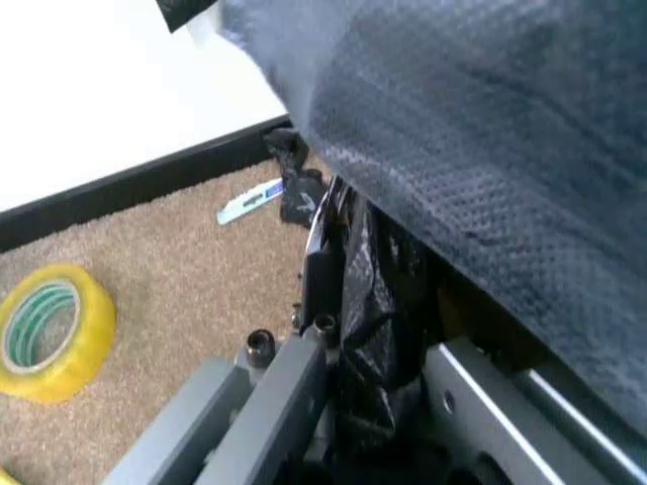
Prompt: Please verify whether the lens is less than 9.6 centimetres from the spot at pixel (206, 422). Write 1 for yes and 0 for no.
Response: 1

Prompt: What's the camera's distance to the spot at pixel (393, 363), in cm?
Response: 9 centimetres.

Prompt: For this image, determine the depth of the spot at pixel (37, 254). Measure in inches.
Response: 18 inches.

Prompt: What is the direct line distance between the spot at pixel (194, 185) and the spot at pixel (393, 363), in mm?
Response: 473 millimetres.

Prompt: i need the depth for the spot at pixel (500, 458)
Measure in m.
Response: 0.07 metres.

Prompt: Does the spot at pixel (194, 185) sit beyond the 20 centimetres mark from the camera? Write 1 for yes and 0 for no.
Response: 1

